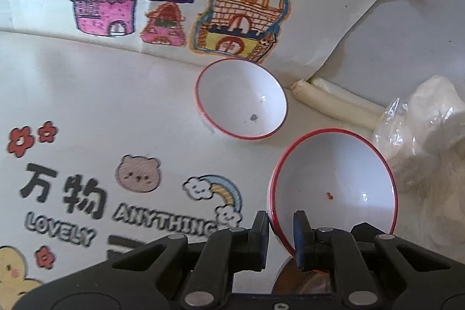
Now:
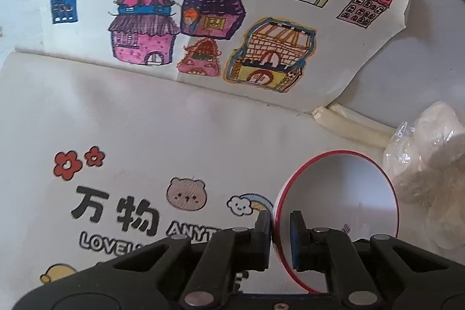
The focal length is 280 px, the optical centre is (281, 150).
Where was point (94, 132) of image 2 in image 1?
[49, 107]
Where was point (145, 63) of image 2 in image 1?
[108, 34]
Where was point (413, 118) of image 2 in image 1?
[406, 94]
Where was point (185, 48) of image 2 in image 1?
[146, 14]
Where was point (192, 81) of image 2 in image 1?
[157, 52]
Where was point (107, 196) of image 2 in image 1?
[55, 174]
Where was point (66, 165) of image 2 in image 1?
[20, 142]
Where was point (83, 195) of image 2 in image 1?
[32, 173]
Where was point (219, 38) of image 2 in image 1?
[181, 2]
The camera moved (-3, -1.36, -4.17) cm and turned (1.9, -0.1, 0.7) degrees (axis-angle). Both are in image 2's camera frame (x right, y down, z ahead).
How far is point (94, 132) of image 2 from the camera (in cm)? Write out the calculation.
Same point in image 1: (49, 107)
Lens distortion: too large to triangulate
Depth by eye ≈ 23.9 cm
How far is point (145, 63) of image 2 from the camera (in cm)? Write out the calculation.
Same point in image 1: (108, 34)
Lens distortion: too large to triangulate
Depth by eye ≈ 28.6 cm
